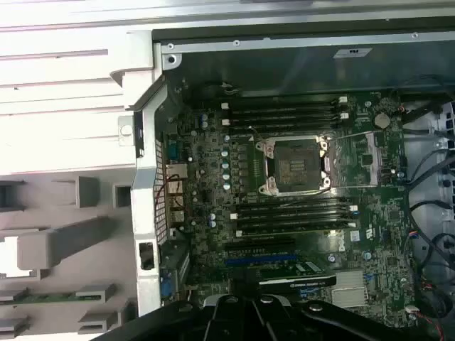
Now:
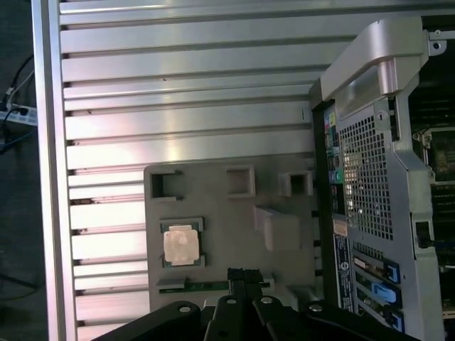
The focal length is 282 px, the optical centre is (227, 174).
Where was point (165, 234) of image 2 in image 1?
[1, 244]
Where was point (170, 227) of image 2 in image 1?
[5, 238]
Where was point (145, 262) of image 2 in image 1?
out of view
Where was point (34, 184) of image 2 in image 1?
out of view
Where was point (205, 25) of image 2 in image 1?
[54, 34]
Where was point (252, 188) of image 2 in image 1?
[76, 200]
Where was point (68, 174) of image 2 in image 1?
out of view
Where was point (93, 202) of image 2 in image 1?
out of view
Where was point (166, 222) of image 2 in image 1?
[2, 233]
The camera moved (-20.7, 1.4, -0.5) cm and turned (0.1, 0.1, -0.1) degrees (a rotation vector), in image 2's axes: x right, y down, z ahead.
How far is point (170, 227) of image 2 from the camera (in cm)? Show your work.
In image 1: (5, 238)
Lens distortion: small
With the camera's turn undone = (5, 238) rotated by (-0.1, -0.1, 0.1) degrees = (4, 238)
Shift in x = 4 − 170 = -166 px
Pixels from centre = 4 − 227 = -223 px
Depth = (focal length × move right − pixels from centre × move ahead) / shift = (282 × (-20.7) − (-223) × (-0.5)) / (-166) = (-5837.4 − 111.5) / (-166) = -5948.9 / (-166) = 35.8 cm
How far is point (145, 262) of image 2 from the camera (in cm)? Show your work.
In image 1: out of view, so can't triangulate
Depth ≈ 36.9 cm
